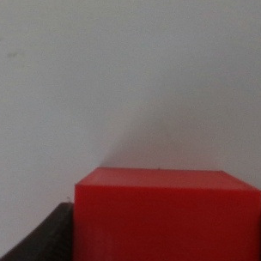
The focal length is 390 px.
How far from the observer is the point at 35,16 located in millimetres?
156

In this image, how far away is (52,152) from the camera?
0.153 metres

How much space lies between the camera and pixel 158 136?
0.499 ft

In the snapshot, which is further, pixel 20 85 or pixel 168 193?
pixel 20 85

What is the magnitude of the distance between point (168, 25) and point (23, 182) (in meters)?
0.084

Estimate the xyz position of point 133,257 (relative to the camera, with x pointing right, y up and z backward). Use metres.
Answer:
(0.001, -0.033, -0.101)

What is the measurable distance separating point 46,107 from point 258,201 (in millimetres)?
89

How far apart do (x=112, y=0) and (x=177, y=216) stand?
3.68 inches

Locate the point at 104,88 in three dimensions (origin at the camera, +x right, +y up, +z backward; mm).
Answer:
(-10, 16, -154)

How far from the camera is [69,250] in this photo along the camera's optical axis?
4.21 inches

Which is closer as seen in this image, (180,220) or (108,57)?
(180,220)

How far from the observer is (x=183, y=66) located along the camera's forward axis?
15.3cm

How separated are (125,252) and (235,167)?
0.220 feet

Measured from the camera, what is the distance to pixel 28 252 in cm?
8.7

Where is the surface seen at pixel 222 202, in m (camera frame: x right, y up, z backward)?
(0.025, -0.019, -0.103)

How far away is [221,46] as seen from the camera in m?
0.153

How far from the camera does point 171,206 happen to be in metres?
0.103

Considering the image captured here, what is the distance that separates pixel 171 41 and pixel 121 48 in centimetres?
2.0

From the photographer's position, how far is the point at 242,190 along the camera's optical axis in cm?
10.5
